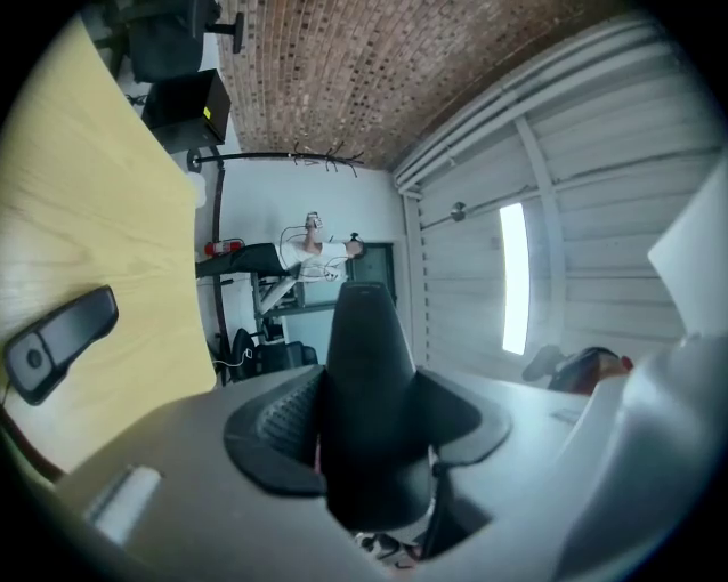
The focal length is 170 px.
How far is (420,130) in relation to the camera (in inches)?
58.91

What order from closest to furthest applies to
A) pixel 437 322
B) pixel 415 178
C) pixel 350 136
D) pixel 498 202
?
pixel 498 202 < pixel 350 136 < pixel 415 178 < pixel 437 322

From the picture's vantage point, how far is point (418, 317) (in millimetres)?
2635

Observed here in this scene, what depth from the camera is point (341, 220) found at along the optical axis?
2231 mm

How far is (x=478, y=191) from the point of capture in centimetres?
154.2

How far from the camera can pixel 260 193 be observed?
5.992 ft

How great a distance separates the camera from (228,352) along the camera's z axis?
5.810ft

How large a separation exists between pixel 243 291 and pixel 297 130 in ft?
6.613

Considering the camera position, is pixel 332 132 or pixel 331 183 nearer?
pixel 332 132

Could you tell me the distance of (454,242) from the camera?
198.6 cm

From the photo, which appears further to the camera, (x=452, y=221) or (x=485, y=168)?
(x=452, y=221)

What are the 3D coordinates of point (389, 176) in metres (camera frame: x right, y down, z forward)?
(0.415, -1.867, 2.461)

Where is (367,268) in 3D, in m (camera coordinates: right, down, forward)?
(0.066, -0.366, 2.796)

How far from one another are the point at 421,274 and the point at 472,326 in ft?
3.678

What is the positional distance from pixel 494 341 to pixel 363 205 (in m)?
2.418

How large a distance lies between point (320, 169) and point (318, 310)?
205.2 centimetres

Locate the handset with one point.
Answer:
[63,342]

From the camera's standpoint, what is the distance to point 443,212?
2.086m
